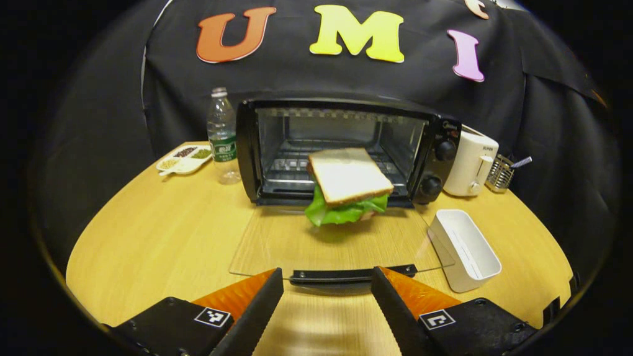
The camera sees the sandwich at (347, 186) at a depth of 24.2 cm.
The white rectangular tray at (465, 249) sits 21.4 cm from the camera.
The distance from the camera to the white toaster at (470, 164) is 30.0 cm.
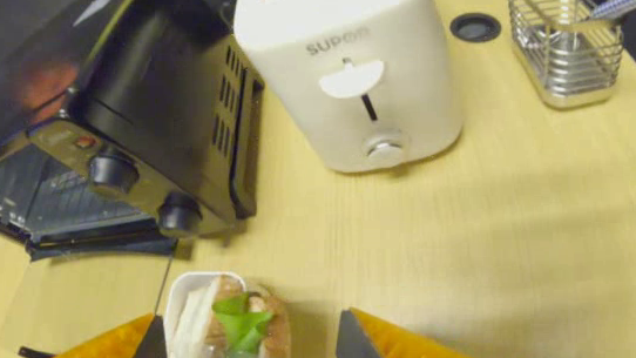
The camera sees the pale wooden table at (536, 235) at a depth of 23.8 cm.
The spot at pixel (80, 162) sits 21.0 cm from the camera.
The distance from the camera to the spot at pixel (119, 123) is 20.4 cm.
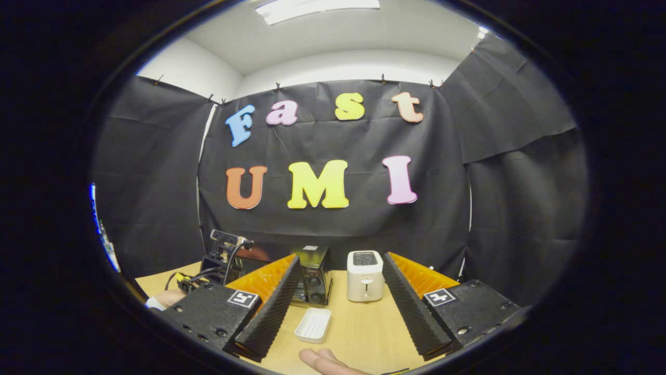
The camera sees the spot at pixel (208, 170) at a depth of 102.7 cm.
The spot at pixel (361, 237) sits 89.9 cm from the camera.
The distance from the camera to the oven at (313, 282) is 48.0 cm.
